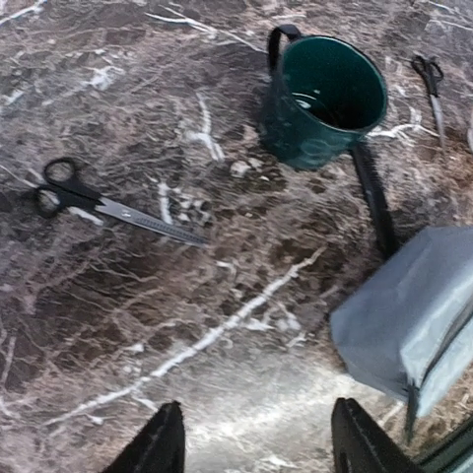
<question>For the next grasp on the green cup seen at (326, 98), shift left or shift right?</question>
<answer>right</answer>
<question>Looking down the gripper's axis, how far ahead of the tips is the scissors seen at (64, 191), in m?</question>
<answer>0.178 metres</answer>
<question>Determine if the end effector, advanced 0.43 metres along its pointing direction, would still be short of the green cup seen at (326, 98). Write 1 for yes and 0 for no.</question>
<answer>0</answer>
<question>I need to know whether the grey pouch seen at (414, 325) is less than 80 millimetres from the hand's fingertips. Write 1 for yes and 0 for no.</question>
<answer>0</answer>
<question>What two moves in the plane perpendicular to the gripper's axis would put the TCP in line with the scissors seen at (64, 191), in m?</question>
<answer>left: 0.158 metres, then up: 0.021 metres</answer>
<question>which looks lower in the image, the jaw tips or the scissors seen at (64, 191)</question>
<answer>the jaw tips</answer>
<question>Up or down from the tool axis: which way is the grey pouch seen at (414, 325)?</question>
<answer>down</answer>
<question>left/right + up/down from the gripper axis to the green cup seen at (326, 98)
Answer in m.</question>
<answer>right: 0.065 metres, then up: 0.087 metres</answer>
